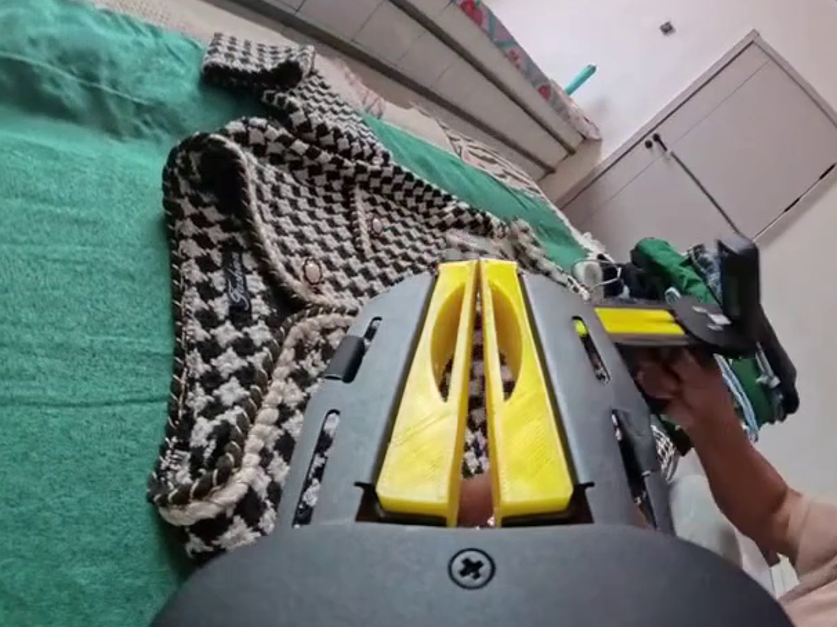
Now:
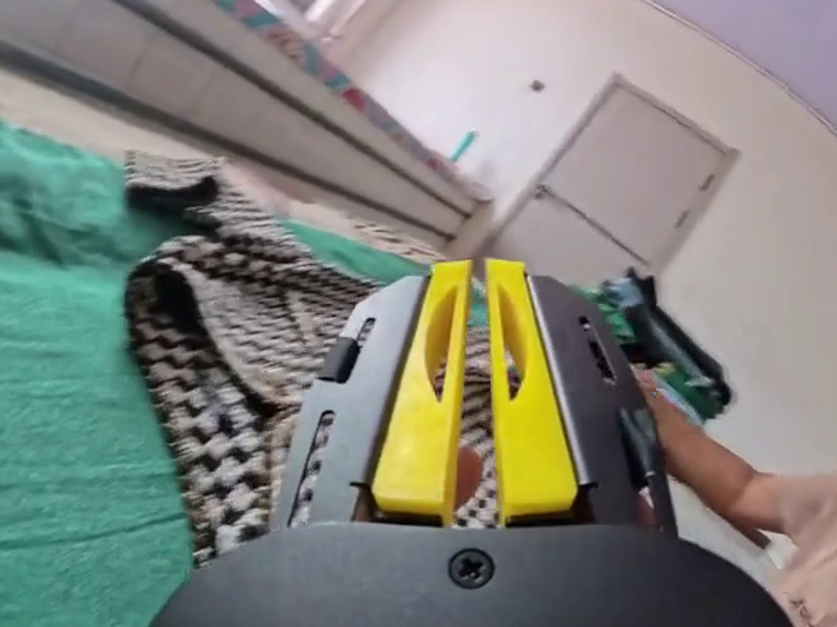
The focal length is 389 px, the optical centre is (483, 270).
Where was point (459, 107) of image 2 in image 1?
[582, 37]
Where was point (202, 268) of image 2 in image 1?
[263, 152]
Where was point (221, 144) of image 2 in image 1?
[326, 42]
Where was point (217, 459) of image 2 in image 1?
[222, 346]
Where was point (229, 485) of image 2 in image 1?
[224, 376]
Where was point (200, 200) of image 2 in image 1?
[280, 85]
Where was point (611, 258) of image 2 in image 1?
[712, 226]
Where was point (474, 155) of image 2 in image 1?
[590, 90]
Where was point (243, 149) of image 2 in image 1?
[348, 49]
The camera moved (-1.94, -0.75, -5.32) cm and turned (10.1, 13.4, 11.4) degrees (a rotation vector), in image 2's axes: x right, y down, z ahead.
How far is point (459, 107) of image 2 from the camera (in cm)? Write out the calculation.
In image 1: (582, 37)
Lens distortion: too large to triangulate
Depth by eye ~ 340.6 cm
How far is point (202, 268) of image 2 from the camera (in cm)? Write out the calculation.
In image 1: (263, 152)
Lens distortion: too large to triangulate
Depth by eye ~ 36.1 cm
